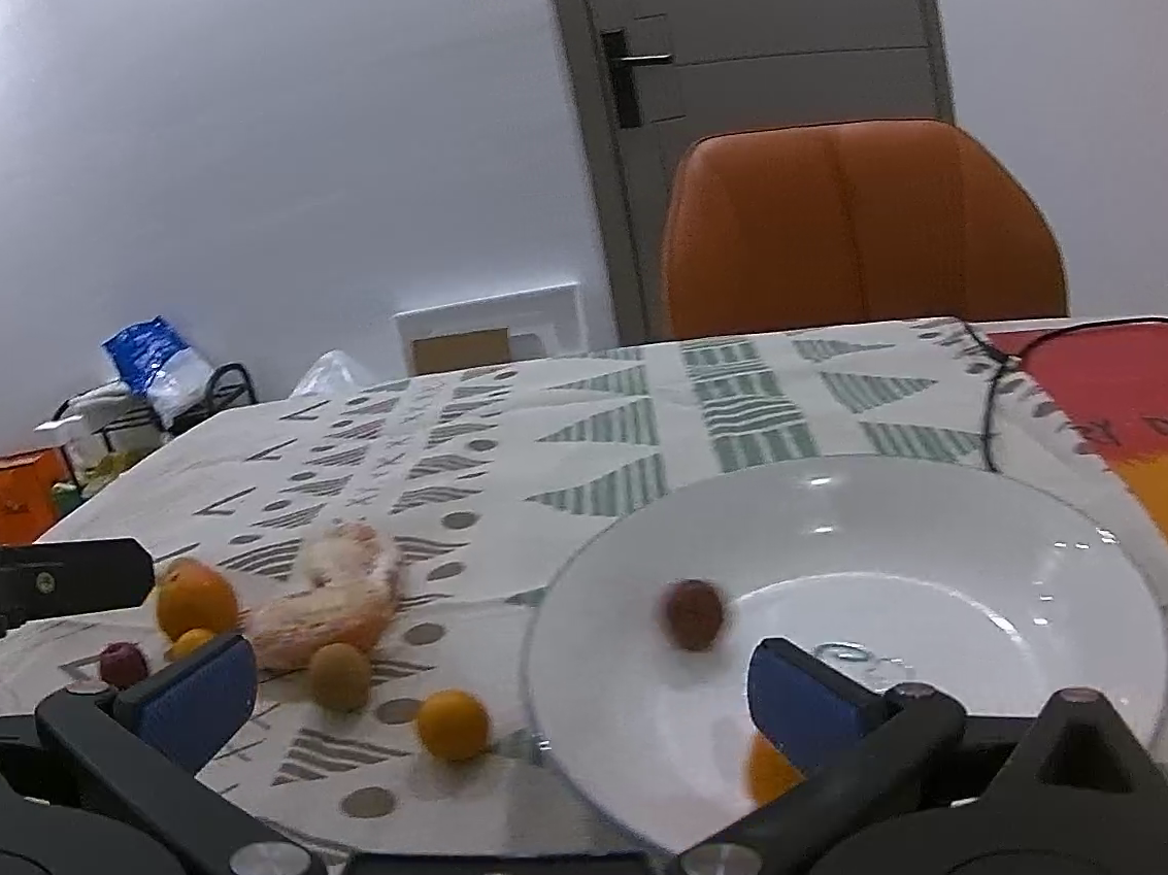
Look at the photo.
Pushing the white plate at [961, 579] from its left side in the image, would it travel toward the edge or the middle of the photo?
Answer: The edge.
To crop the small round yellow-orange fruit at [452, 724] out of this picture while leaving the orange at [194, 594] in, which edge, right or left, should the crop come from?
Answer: Right.
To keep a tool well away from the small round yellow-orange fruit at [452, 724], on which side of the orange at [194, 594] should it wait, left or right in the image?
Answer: Left.
